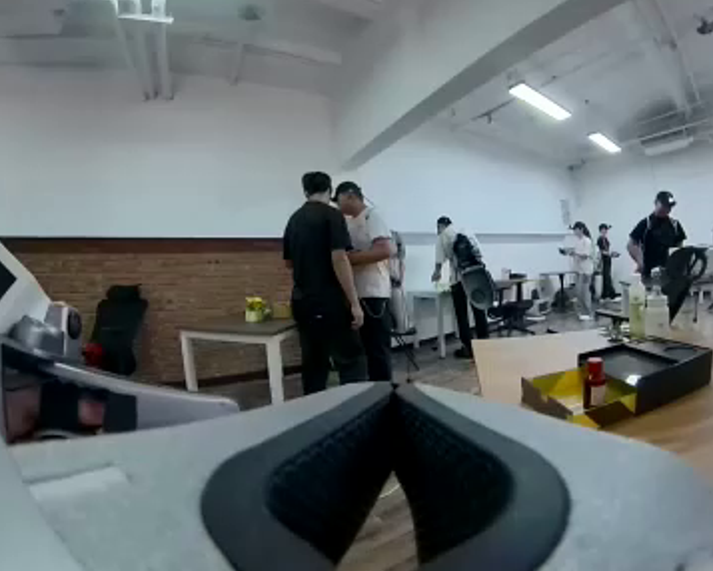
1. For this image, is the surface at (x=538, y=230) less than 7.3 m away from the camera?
Yes.
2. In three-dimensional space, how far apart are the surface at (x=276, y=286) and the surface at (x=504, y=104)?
Straight line: 3.69 m.
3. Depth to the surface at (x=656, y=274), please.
2.00 m.
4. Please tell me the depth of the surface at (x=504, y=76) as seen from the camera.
Roughly 2.85 m from the viewpoint.
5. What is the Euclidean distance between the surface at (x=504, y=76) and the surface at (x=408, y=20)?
Best guess: 1.88 m.
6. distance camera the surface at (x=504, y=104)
Its depth is about 3.26 m.
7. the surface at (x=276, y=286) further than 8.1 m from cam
No.
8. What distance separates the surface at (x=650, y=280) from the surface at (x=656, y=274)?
Somewhere around 0.16 m.
